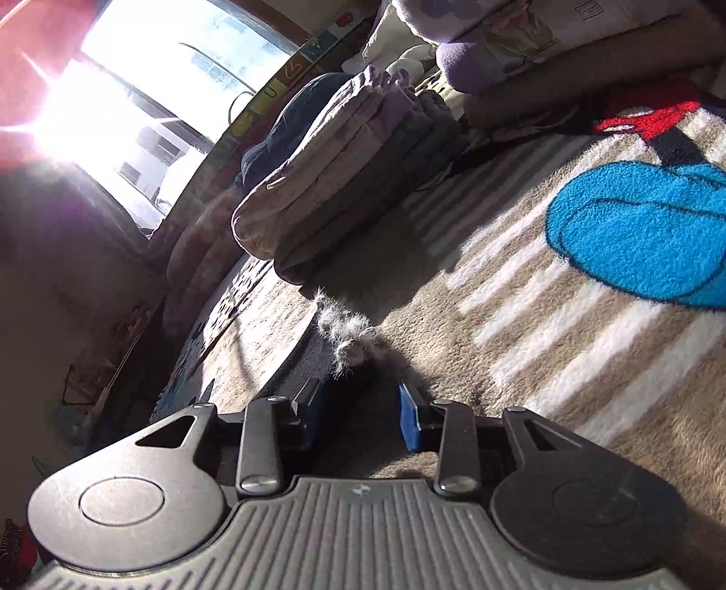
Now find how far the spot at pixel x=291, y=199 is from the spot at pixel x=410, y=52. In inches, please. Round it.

About 29 in.

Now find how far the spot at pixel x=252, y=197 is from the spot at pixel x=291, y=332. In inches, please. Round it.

About 6 in.

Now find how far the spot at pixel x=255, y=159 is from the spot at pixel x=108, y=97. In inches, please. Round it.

About 50 in.

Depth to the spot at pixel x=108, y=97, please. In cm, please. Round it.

Roughly 125 cm.

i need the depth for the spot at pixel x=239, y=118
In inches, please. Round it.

It's 53 in away.

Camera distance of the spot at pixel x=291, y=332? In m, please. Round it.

0.34 m.

